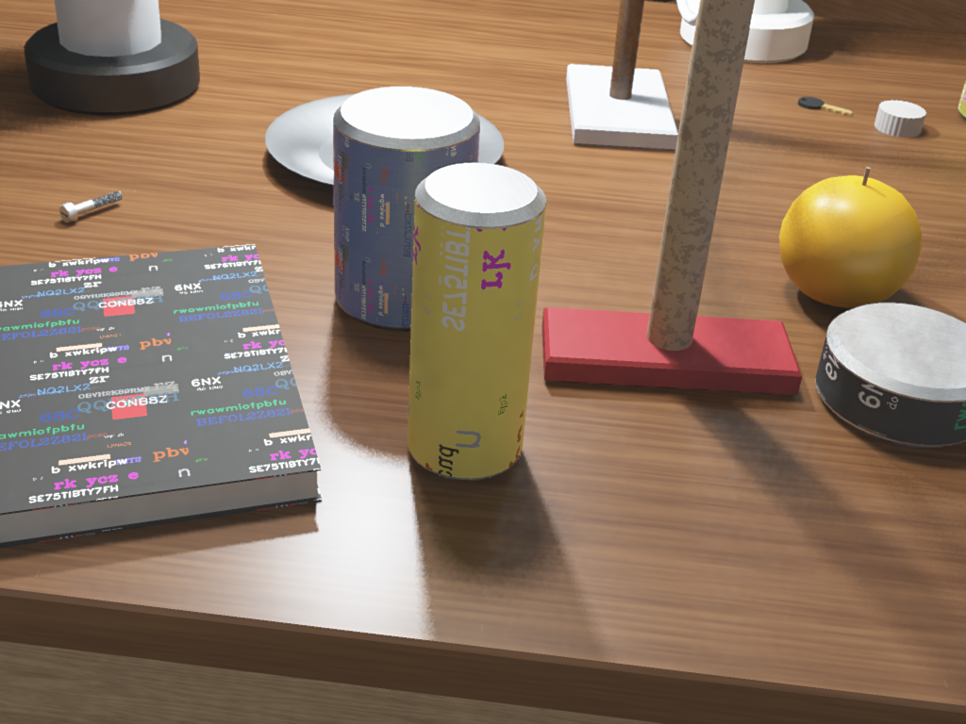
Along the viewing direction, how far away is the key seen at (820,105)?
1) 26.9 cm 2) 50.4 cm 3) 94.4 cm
3)

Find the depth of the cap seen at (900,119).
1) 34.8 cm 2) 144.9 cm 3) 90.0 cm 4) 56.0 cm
3)

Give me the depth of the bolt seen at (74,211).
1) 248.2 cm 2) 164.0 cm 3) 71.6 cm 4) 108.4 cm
3)

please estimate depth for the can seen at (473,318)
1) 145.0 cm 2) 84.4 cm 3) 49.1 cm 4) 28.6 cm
3)

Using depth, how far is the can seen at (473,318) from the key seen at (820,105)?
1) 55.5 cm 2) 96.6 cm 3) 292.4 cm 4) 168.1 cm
1)

